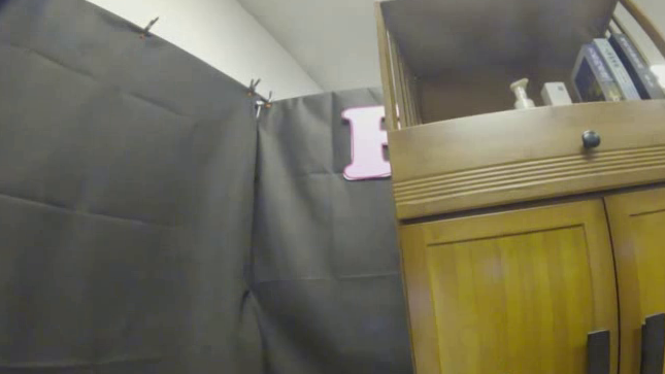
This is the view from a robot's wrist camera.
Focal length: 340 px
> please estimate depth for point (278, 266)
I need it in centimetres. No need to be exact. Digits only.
107
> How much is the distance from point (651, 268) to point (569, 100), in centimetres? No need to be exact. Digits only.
59
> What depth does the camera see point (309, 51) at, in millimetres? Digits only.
2556
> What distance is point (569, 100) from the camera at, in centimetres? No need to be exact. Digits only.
66
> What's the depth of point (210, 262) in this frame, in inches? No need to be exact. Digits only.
36
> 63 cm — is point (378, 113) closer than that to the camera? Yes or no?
No.
